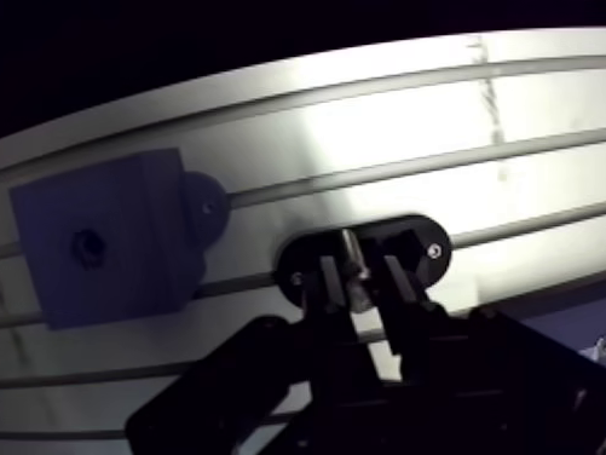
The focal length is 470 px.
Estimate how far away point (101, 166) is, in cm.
19.6
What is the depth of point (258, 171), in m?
0.26
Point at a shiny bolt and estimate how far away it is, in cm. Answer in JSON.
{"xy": [351, 257], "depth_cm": 18.6}
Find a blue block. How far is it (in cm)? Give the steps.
Pixel: (136, 200)
Endpoints: (110, 160), (146, 316)
Span in the image = sqrt((146 - 110)^2 + (316 - 160)^2) = 160 px
Actual span ≈ 7.4 cm
Distance from the camera = focal length * actual span / span in the image = 470 * 7.4 / 160 = 21.7 cm
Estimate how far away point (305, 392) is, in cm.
29.3
